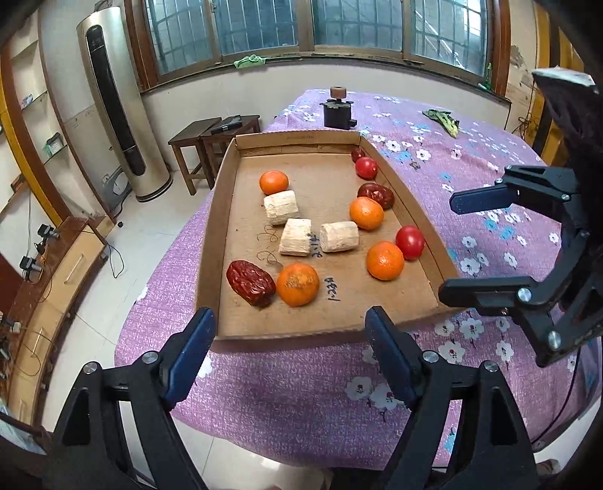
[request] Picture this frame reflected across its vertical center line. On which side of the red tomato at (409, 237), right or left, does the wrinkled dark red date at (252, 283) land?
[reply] Right.
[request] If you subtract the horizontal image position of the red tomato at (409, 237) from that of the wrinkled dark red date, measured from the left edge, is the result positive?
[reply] No.
